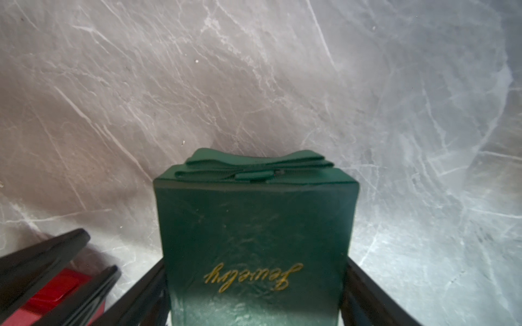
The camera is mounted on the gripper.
Query: Depth estimate for the red gift box at x=69, y=280, please. Measure in cm. Leave out the unit.
Result: 13.9
Query: how much sideways and how much vertical for the gripper to target the red gift box at x=69, y=280
Measure in cm.
Result: left by 14.2; down by 5.2
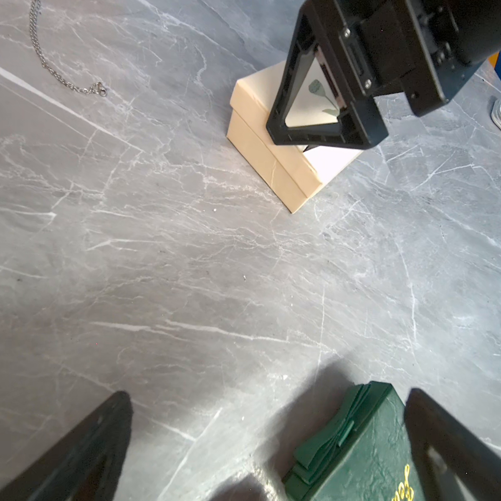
Query: Depth estimate for the beige box at x=297, y=171, please. Measure in cm. Leave out the unit.
Result: 20.4
Query: how much sideways and how much vertical for the gripper to target the beige box at x=297, y=171
Measure in cm.
Result: right by 1.9; up by 4.1
